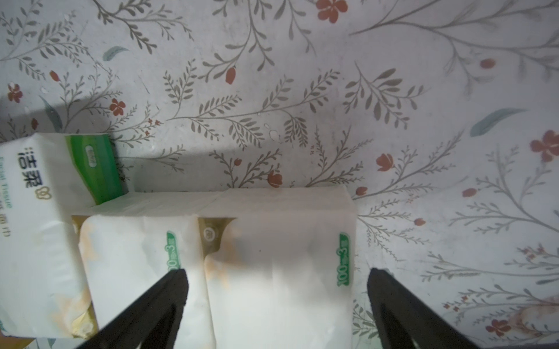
1. How far is the white tissue pack near x=59, y=176 in front of your fingers, counting only the gripper's forward direction? Give it in metres. Just the number.
0.052
2. how far left-right is the white tissue pack near x=59, y=176 relative to the hand
Give it in metres.
0.148 left
